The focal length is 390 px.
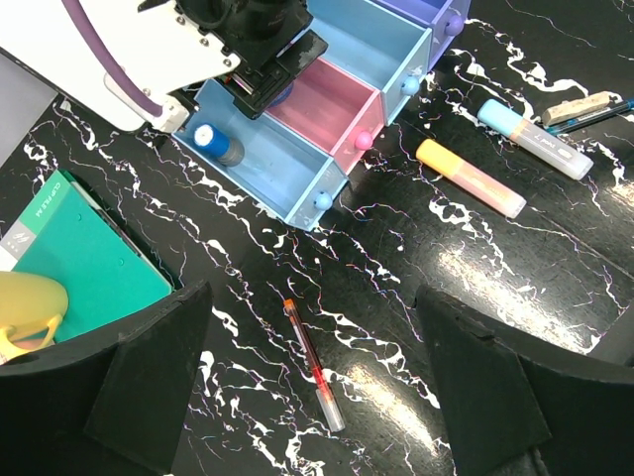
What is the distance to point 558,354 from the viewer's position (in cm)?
8.2

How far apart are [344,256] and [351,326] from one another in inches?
2.94

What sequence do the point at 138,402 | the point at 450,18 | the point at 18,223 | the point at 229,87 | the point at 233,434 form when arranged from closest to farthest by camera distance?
1. the point at 138,402
2. the point at 229,87
3. the point at 450,18
4. the point at 233,434
5. the point at 18,223

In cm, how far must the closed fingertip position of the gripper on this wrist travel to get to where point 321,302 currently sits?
27.2

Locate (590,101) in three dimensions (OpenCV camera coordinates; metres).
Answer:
(0.263, -0.135, 0.368)

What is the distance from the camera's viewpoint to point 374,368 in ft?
1.297

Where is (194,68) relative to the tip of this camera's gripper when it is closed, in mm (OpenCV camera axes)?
(-79, -133, 103)

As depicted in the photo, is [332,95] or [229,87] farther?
[332,95]

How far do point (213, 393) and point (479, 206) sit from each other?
350 millimetres

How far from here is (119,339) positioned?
8.8 centimetres

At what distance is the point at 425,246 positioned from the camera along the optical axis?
0.401 m

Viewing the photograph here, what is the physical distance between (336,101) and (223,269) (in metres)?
0.231

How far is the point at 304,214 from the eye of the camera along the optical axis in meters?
0.377

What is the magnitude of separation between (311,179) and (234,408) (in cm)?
26.5

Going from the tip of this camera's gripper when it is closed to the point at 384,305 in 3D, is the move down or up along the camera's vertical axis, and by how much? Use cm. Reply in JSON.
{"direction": "down", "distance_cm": 4.8}

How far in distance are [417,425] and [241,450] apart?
0.189 meters

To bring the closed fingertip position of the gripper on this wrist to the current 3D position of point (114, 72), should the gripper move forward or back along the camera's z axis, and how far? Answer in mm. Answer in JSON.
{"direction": "forward", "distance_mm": 58}

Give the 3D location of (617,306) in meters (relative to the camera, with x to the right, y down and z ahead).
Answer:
(0.279, 0.061, 0.356)

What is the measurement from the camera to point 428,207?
406 mm

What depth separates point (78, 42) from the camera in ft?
1.337

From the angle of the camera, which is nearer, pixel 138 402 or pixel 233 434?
pixel 138 402

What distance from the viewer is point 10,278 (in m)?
0.417

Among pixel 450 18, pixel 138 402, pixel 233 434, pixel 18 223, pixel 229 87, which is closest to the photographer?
pixel 138 402

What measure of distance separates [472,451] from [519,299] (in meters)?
0.318

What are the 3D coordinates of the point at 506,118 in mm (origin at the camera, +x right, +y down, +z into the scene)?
(189, -123, 384)

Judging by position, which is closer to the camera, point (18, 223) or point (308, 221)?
point (308, 221)

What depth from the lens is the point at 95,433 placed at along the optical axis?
73mm
